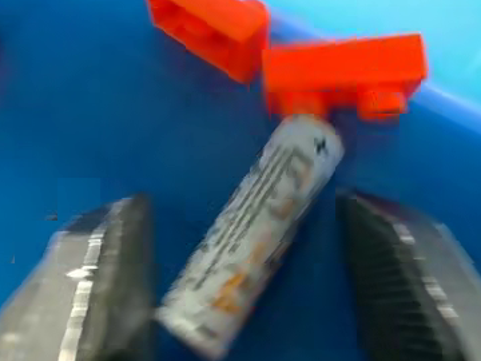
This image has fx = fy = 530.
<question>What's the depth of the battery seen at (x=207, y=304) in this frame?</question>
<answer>The range from the camera to the battery seen at (x=207, y=304) is 3.5 inches.</answer>
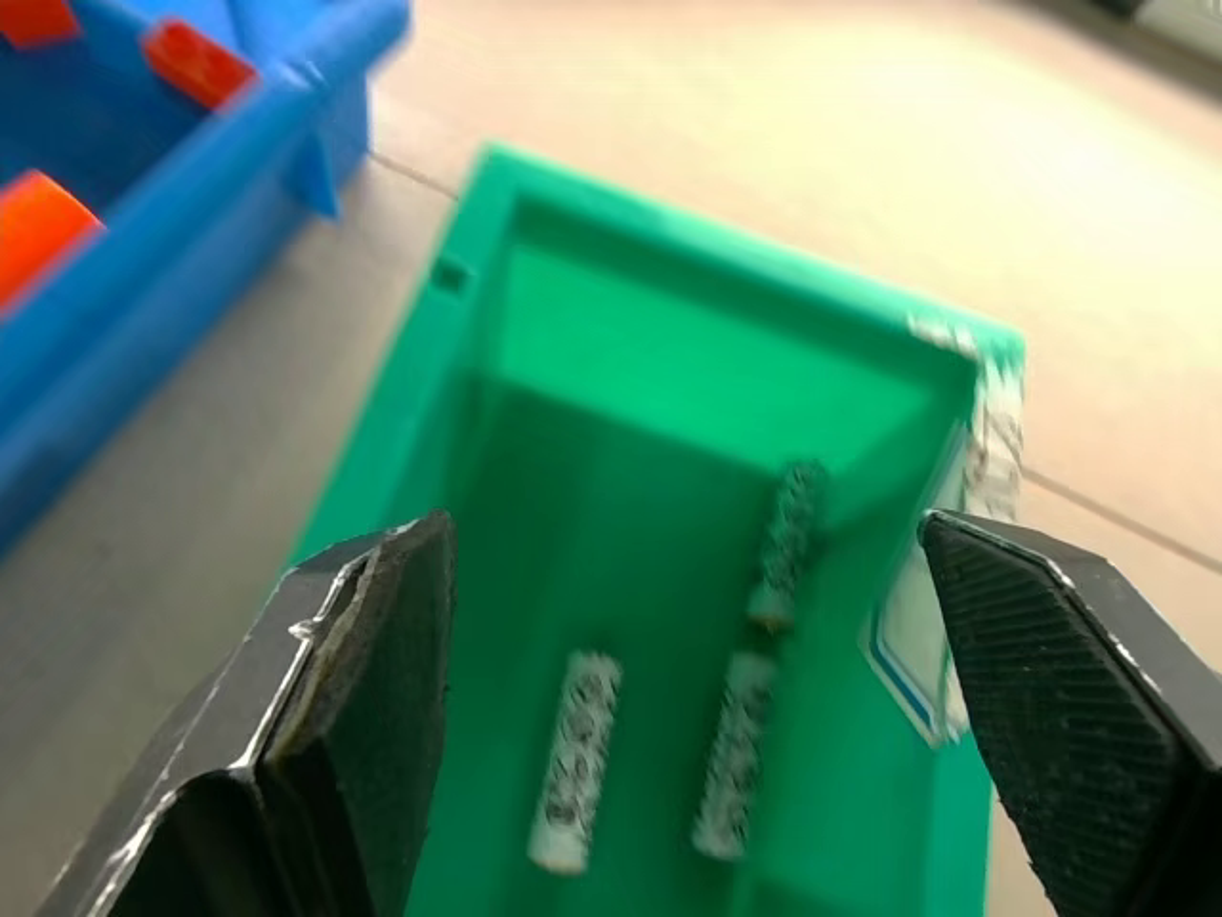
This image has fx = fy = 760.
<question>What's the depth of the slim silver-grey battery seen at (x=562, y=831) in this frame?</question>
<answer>The range from the camera to the slim silver-grey battery seen at (x=562, y=831) is 6.6 inches.</answer>
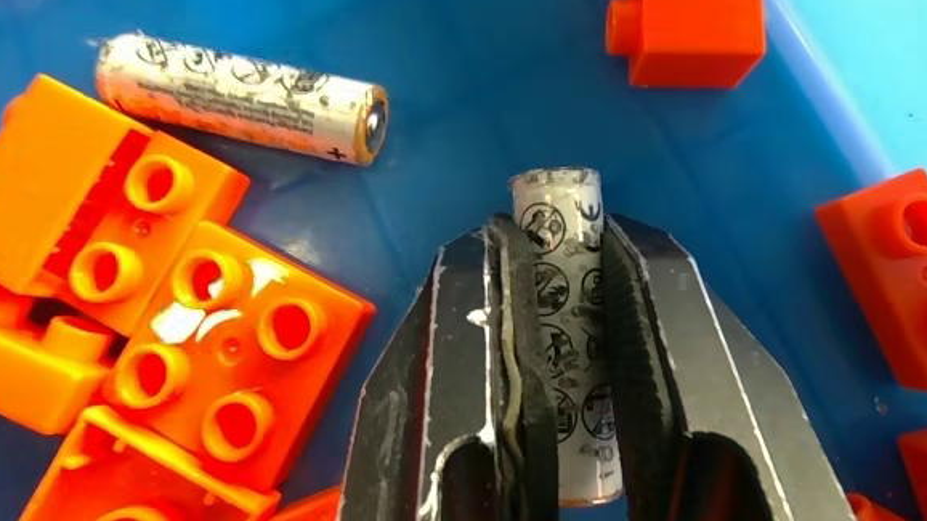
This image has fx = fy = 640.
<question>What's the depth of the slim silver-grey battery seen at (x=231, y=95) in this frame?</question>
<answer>The range from the camera to the slim silver-grey battery seen at (x=231, y=95) is 4.0 inches.</answer>
